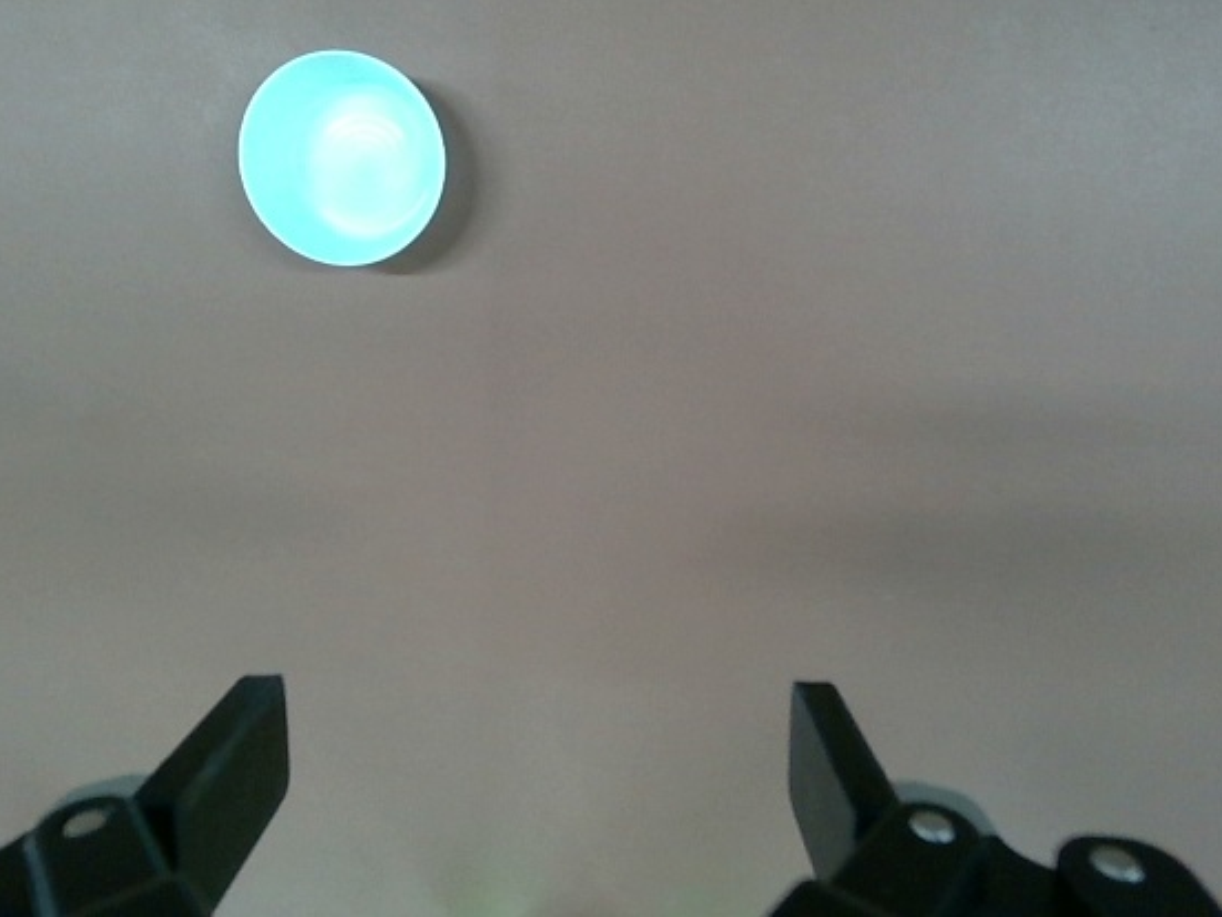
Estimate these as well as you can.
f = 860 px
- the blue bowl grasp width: 12 cm
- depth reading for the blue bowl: 52 cm
